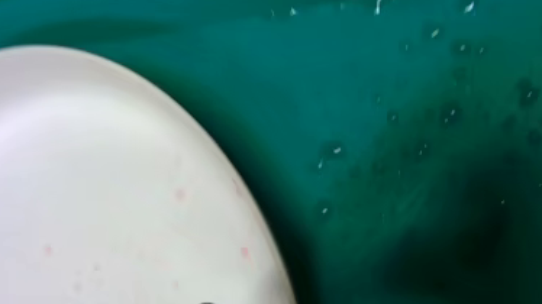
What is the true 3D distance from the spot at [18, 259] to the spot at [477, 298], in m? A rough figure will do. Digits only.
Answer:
0.15
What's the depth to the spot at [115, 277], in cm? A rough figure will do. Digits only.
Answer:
15
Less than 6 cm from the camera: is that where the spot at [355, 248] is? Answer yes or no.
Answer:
no
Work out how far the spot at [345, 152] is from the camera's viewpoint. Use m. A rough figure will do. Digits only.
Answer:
0.13
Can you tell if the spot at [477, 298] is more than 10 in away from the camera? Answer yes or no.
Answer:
no
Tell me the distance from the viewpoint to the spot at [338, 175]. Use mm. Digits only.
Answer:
131
